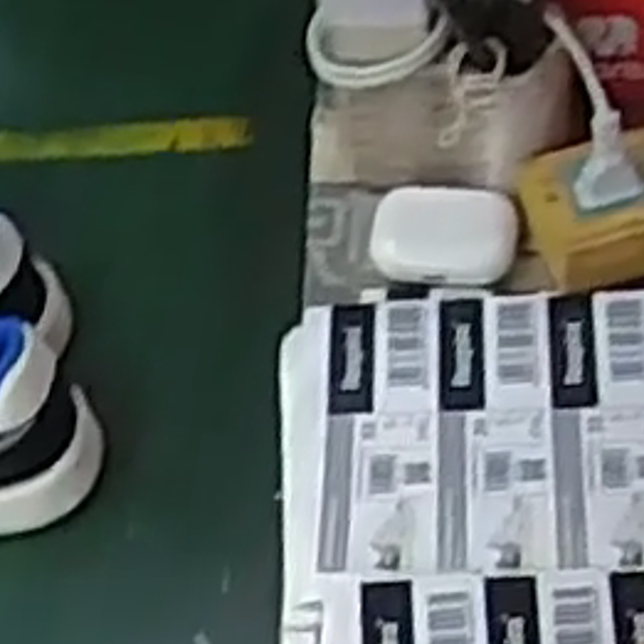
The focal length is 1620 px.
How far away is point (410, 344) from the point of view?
0.642 metres

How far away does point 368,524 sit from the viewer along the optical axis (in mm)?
599

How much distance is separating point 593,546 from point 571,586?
2.4 cm

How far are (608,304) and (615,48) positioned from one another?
0.408 feet

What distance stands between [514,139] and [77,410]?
20.7cm

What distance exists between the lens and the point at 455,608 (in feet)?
1.837

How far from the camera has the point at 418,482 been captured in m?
0.607

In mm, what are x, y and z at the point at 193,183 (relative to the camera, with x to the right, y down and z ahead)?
(-60, -65, 764)

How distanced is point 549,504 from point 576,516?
0.037 ft

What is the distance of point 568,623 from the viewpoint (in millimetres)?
555

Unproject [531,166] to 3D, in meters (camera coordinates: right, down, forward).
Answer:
(0.086, -0.064, 0.668)

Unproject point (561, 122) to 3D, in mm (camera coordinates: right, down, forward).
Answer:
(98, -81, 664)

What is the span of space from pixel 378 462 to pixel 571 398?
78 mm

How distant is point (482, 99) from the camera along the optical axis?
64.7cm

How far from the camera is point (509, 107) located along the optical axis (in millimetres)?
649

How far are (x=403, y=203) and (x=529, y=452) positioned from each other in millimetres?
128

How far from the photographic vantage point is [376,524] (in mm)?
597

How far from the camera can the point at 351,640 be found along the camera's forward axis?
0.558 meters
